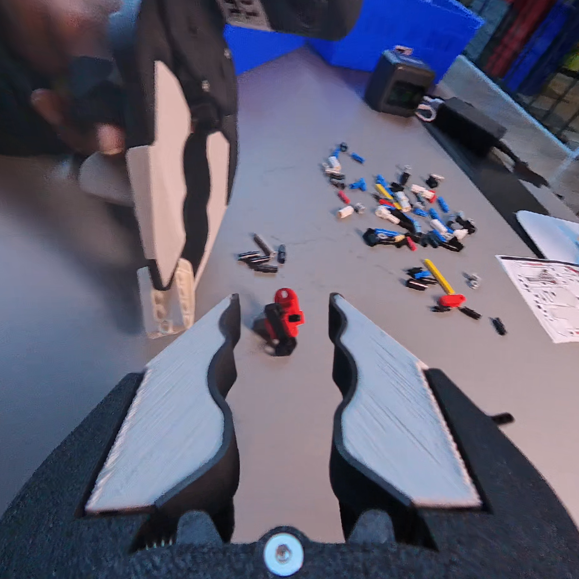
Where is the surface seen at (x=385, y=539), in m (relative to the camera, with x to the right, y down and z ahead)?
(0.016, 0.041, 0.052)

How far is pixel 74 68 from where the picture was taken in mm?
180

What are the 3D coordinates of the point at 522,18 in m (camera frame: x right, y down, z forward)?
(2.546, -2.905, 4.213)

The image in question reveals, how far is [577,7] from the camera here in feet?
12.457

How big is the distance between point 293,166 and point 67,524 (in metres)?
0.344

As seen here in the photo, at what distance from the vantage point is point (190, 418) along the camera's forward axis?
76mm

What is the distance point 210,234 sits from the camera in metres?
0.201

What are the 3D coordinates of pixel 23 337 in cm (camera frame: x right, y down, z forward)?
(-13.3, 2.5, 16.9)

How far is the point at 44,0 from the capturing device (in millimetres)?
192

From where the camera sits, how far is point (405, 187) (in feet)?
1.329

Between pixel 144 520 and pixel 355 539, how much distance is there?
0.036 metres

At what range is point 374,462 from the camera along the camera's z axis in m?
0.066

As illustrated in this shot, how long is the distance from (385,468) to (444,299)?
0.246 m

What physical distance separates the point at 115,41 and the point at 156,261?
0.300ft

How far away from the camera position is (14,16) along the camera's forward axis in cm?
19.8

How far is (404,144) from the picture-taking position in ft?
1.578

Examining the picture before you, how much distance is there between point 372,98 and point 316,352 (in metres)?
0.439

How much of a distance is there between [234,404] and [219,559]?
0.450 ft
